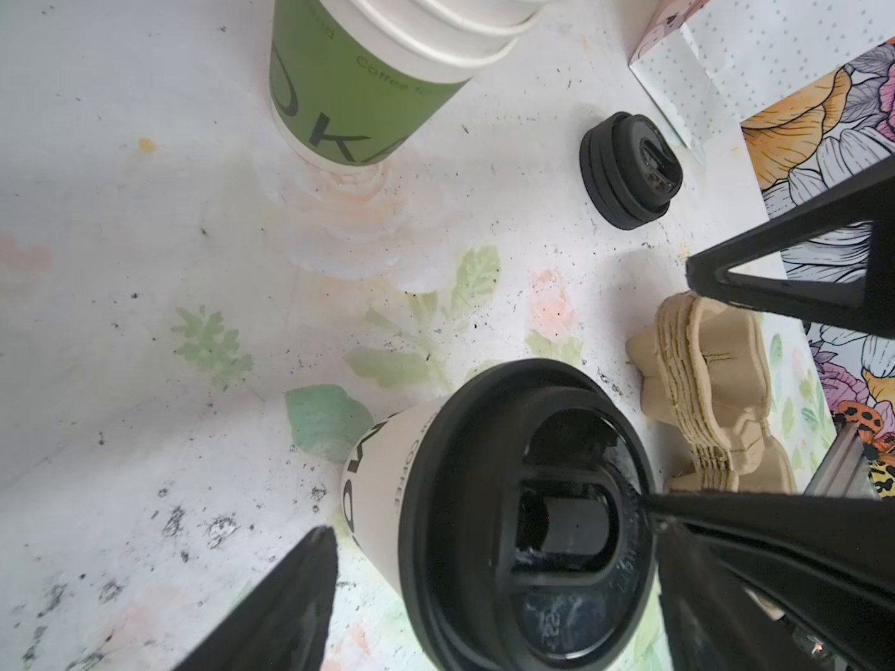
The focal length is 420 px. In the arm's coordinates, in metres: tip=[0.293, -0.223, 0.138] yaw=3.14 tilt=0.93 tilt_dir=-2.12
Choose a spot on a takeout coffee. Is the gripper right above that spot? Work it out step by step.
Takeout coffee: at (525, 522)
Where the gripper would land: (479, 550)
Error right in the picture ≈ 0.013 m
Error up in the picture ≈ 0.004 m
Picture right, in the arm's axes = (cos(yaw), sin(yaw)) = (cos(3.14), sin(3.14)) = (-1.000, 0.002)
Picture up, in the arm's axes = (-sin(yaw), cos(yaw)) = (-0.002, -1.000)
Move = error right * picture right + error up * picture up = 0.013 * (-1.000, 0.002) + 0.004 * (-0.002, -1.000) = (-0.013, -0.004) m
Goal = tip + move = (0.293, -0.223) + (-0.013, -0.004) = (0.280, -0.227) m
Length of the move = sqrt((-0.013)^2 + (-0.004)^2) = 0.014 m
Lined up (within 0.02 m)? 0.014 < 0.02, so yes
